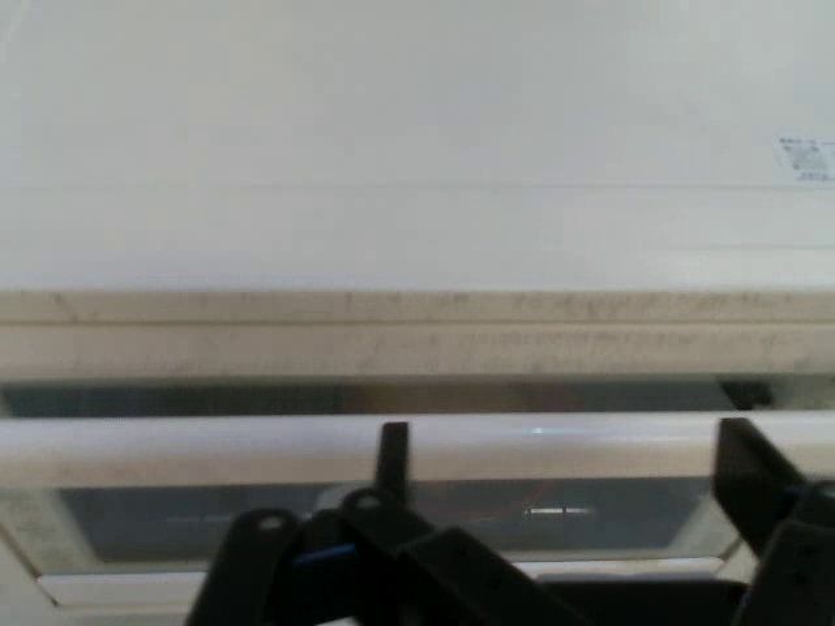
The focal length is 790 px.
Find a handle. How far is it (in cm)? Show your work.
Position in the image: (196, 447)
Edges: (358, 416), (359, 478)
Apparent size = √((359 - 358)² + (478 - 416)²) = 62 px
Real size ≈ 2.1 cm
Depth = focal length × real size / apparent size = 790 × 2.1 / 62 = 26.8 cm
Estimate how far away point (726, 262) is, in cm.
29.5
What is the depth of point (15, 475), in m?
0.253
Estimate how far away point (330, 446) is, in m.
0.258
